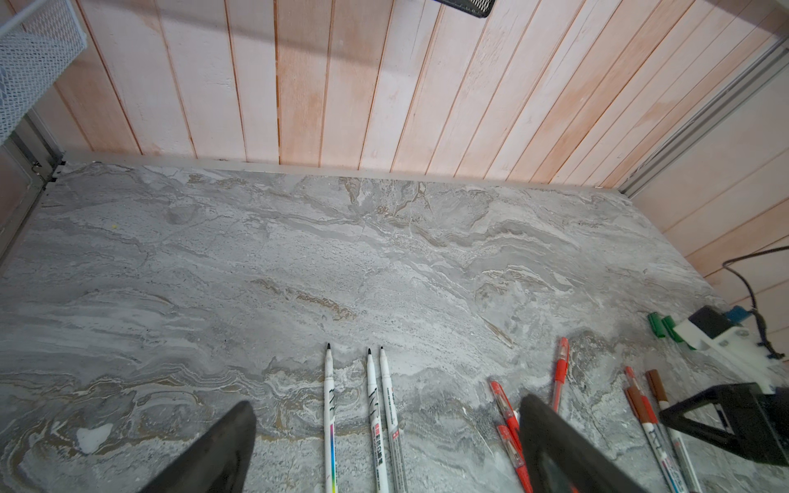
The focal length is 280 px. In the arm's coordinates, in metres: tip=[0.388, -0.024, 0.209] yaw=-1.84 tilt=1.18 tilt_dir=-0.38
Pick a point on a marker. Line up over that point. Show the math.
Marker: pixel (395, 434)
Where the gripper would land: (333, 462)
Offset right in the picture ≈ 0.055 m
Offset up in the picture ≈ 0.021 m
Picture right, in the arm's axes = (cos(yaw), sin(yaw)) = (cos(-1.84), sin(-1.84)) = (-0.266, -0.964)
Picture up, in the arm's axes = (-sin(yaw), cos(yaw)) = (0.964, -0.266)
Move = offset right × picture right + offset up × picture up = 0.055 × (-0.266, -0.964) + 0.021 × (0.964, -0.266) = (0.006, -0.059) m
Target = tip + move = (0.388, -0.024) + (0.006, -0.059) = (0.394, -0.083) m
Length of the move = √(0.006² + (-0.059)²) = 0.059 m
Lined up already (within 0.02 m)? 0.059 ≥ 0.02, so no
